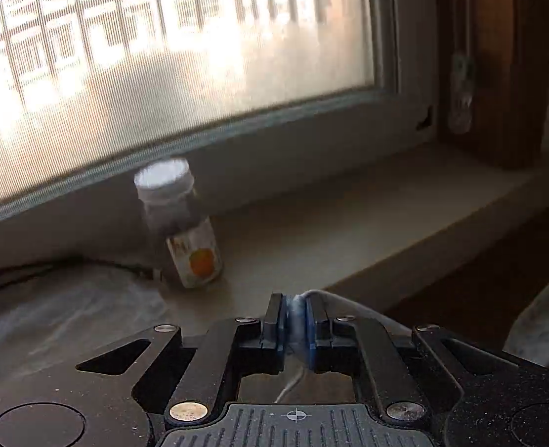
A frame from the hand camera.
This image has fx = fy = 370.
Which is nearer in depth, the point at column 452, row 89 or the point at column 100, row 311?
the point at column 100, row 311
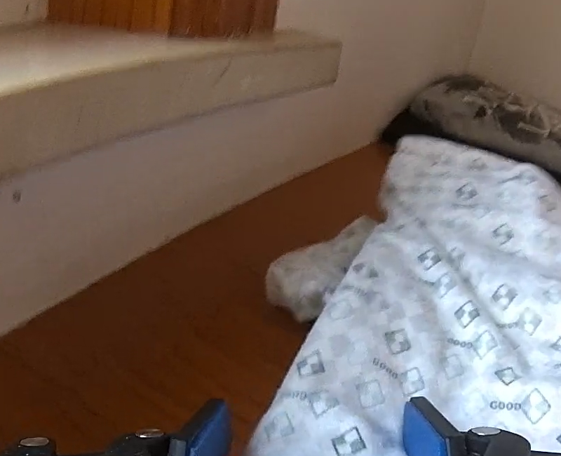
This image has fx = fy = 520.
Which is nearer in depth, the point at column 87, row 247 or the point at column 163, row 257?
the point at column 87, row 247
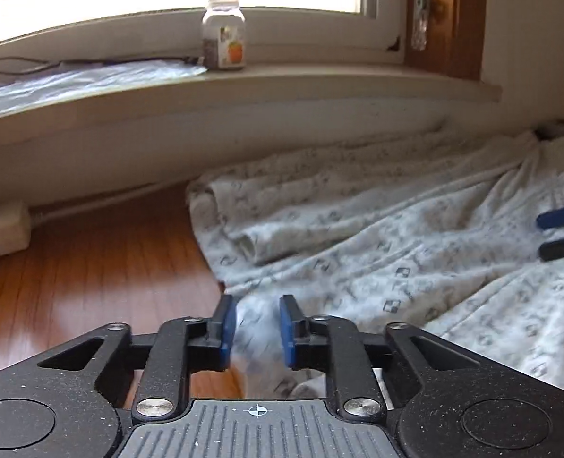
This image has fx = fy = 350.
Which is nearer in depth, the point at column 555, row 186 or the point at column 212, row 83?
the point at column 212, row 83
